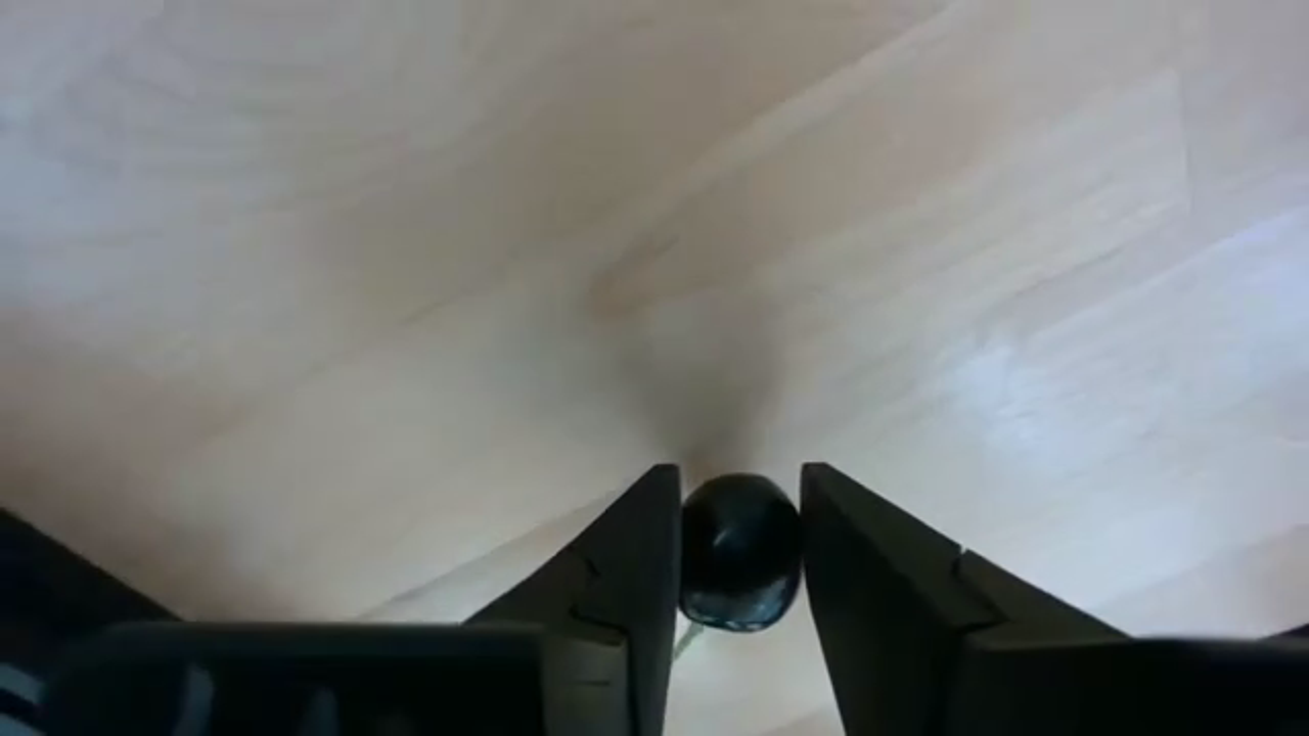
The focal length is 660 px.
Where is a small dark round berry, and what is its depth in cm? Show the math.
Location: (739, 553)
Opposite edges: (738, 632), (745, 475)
Size in the image = sqrt((745 - 738)**2 + (632 - 475)**2) = 157 px
True size ~ 2.5 cm
Depth = focal length * true size / size in the image = 660 * 2.5 / 157 = 10.5 cm
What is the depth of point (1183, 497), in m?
0.151
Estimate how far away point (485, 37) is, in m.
0.083
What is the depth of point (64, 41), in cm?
7.8
